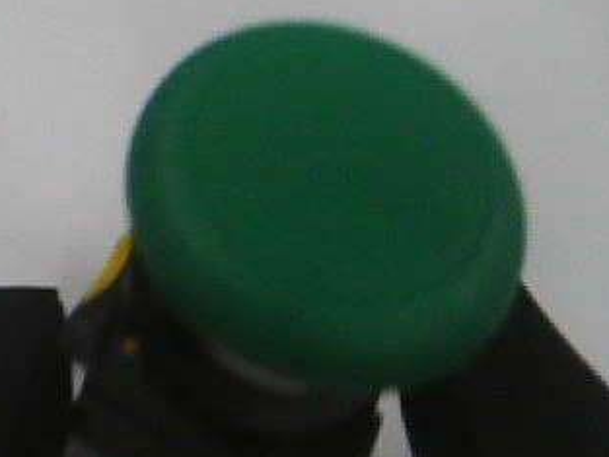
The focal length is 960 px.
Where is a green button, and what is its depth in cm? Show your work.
Pixel: (325, 203)
Edges: (133, 141), (517, 269)
Size in the image = √((517 - 133)² + (269 - 141)²) = 405 px
Real size ≈ 3.5 cm
Distance = focal length · real size / size in the image = 960 · 3.5 / 405 = 8.3 cm
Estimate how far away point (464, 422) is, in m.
0.087
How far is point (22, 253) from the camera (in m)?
0.160
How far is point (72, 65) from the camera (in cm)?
18.8
